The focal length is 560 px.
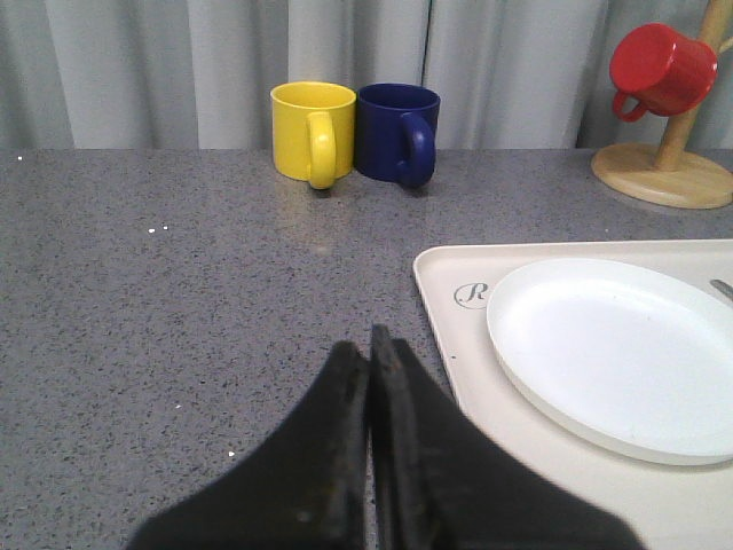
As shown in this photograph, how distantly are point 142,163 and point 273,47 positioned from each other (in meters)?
0.191

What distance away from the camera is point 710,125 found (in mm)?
724

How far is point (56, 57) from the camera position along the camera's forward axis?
0.603 metres

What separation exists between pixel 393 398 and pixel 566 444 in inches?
10.42

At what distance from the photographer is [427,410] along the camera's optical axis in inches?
3.38

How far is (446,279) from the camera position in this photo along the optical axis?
1.475 ft

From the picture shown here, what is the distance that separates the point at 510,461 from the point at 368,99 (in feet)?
1.911

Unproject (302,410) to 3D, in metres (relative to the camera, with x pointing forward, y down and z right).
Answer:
(0.089, 0.026, -0.010)

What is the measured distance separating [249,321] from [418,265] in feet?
0.464

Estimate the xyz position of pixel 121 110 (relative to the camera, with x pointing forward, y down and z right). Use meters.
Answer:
(0.628, -0.154, -0.272)

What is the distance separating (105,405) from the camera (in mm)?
329

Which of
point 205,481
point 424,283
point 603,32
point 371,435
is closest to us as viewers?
point 371,435

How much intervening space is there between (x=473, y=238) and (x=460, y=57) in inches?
9.38

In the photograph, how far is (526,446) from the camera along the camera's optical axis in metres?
0.316

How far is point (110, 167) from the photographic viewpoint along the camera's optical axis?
0.597 meters

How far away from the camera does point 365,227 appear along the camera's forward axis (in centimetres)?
51.4

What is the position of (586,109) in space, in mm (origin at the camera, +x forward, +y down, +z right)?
(700, -173, 272)

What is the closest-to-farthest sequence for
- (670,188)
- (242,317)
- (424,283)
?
(242,317), (424,283), (670,188)

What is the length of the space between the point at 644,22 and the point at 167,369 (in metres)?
0.622

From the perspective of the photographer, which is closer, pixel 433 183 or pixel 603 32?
pixel 433 183

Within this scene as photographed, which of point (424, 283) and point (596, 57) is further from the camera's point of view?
point (596, 57)

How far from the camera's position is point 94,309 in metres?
0.399

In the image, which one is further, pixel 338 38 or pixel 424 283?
pixel 338 38
